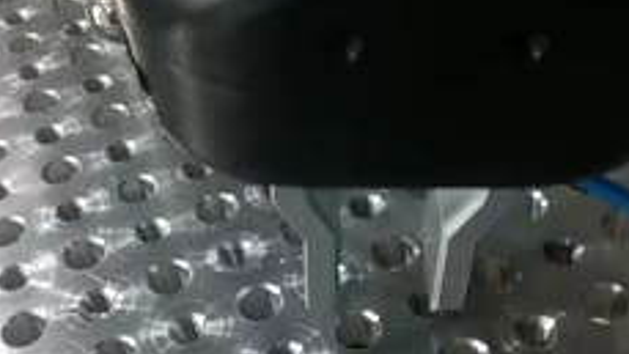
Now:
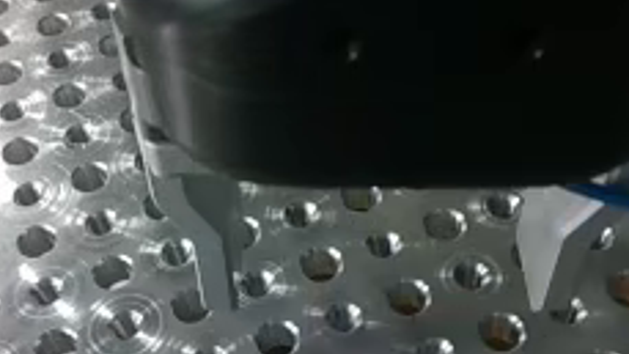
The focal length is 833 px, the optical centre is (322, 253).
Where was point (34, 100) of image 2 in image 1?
[40, 262]
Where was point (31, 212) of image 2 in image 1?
out of view
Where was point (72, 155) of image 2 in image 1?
[90, 328]
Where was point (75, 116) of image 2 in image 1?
[92, 279]
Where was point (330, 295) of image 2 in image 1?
out of view
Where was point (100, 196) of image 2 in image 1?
out of view
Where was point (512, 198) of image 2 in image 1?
out of view
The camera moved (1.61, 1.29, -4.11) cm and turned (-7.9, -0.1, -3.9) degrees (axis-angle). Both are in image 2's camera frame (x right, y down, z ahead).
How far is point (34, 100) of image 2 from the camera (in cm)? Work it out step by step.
Same point in image 1: (40, 262)
Lens distortion: small
Corrected for the turn = (40, 262) rotated by (7.9, 0.1, 3.9) degrees = (43, 127)
Parallax in y = 127 - 100 = 27 px
Pixels from centre = 127 - 253 = -126 px
Depth = (focal length × move down - pixels from centre × move ahead) / parallax = (833 × 1.29 - (-126) × (-4.11)) / 27 = (1074.57 - 517.86) / 27 = 556.71 / 27 = 20.6 cm
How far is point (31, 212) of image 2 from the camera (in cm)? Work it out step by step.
Same point in image 1: out of view, so can't triangulate
Depth ≈ 19.2 cm
